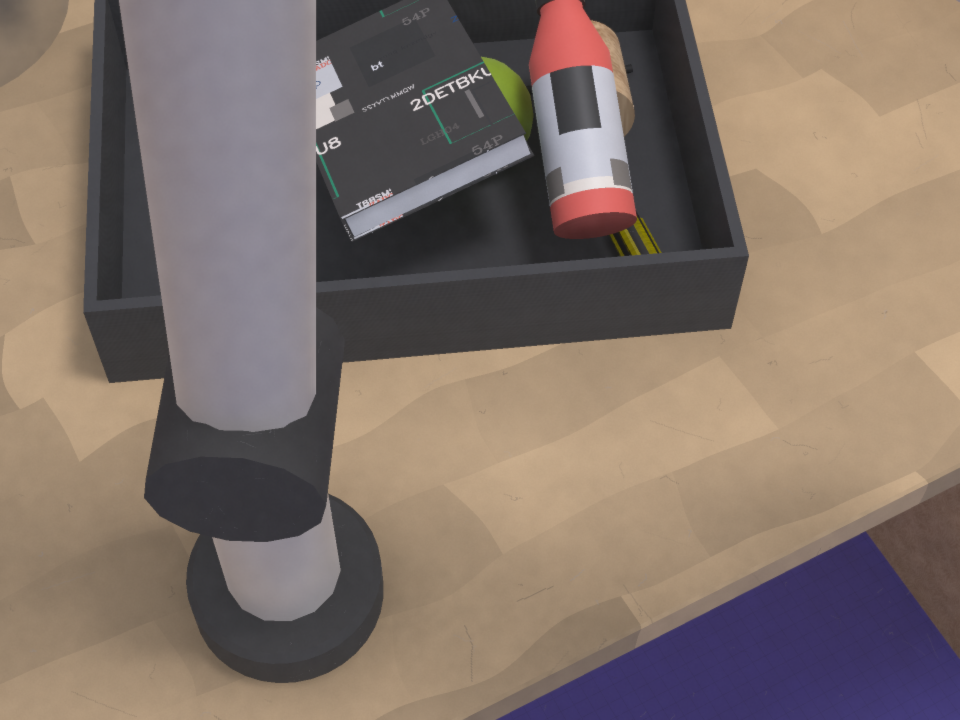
camera to the spot at (834, 75) distance pls
Give it in cm. Digits only.
Answer:
108.7
Give me the depth of the bottle near (579, 124). Give it in cm. Digits only.
Answer:
92.5
Is the spot at (410, 160) nearer to the point the photo was taken from than the spot at (785, 42)?
Answer:
Yes
